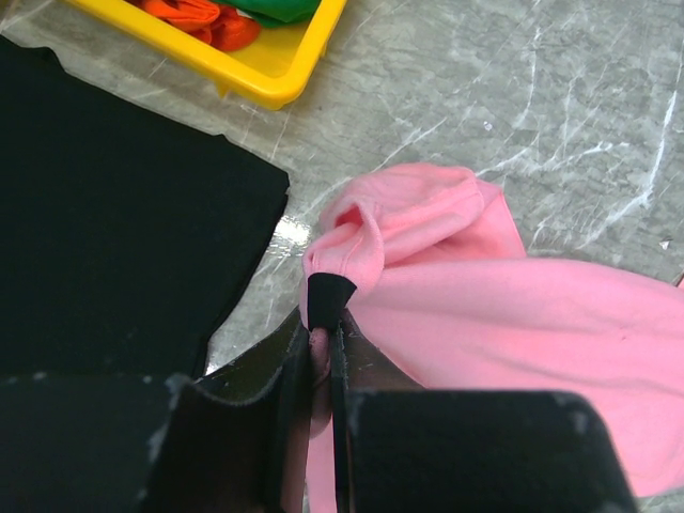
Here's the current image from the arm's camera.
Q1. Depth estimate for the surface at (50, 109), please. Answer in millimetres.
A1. 250 mm

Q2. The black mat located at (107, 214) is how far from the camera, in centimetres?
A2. 25.5 cm

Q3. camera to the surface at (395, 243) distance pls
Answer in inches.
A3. 9.6 in

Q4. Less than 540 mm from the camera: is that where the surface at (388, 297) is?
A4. Yes

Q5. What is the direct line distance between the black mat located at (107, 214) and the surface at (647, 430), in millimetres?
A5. 401 mm

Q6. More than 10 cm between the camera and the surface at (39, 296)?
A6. Yes

